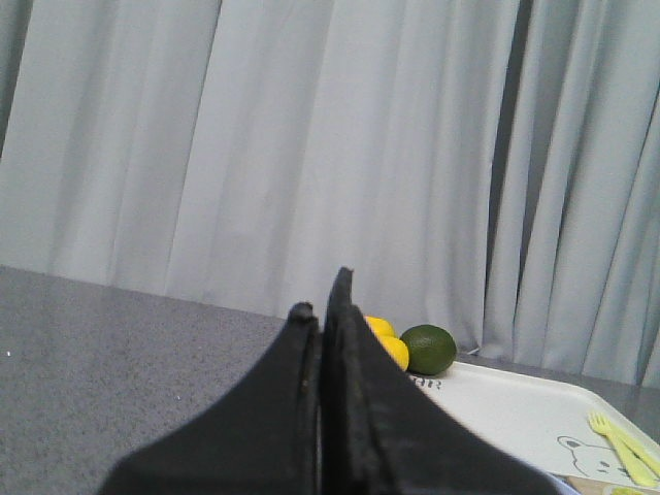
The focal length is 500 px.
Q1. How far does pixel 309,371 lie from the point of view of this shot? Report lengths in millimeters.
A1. 94

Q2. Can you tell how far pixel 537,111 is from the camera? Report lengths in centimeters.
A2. 80.8

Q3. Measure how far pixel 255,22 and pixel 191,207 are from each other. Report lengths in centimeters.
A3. 30.3

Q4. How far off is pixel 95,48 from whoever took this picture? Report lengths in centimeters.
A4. 77.6

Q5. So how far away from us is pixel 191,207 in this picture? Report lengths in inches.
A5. 31.6

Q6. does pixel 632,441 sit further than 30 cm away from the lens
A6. yep

